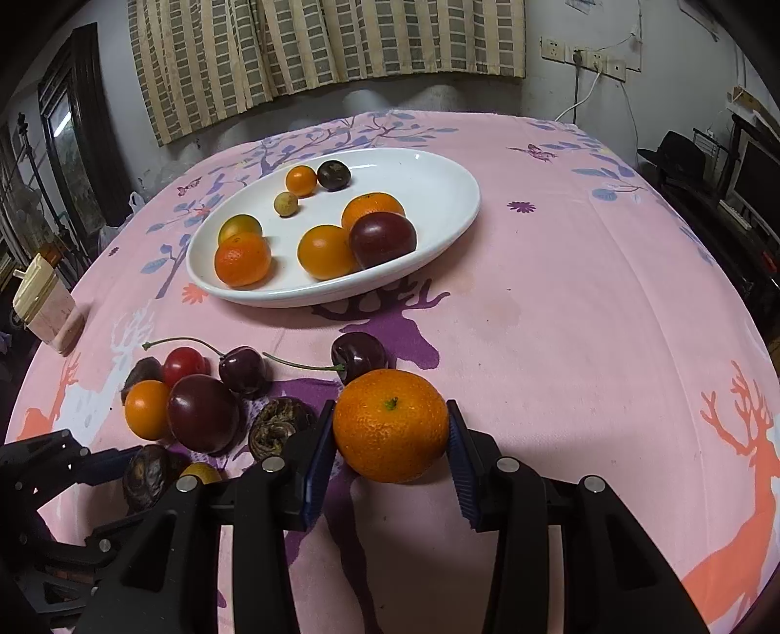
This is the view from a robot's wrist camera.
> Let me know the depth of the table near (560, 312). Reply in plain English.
About 0.160 m from the camera.
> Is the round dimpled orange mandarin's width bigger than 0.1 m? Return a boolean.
false
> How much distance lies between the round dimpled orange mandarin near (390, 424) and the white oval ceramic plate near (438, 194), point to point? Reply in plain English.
It's about 0.223 m.
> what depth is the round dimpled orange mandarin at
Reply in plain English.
It's 0.095 m away.
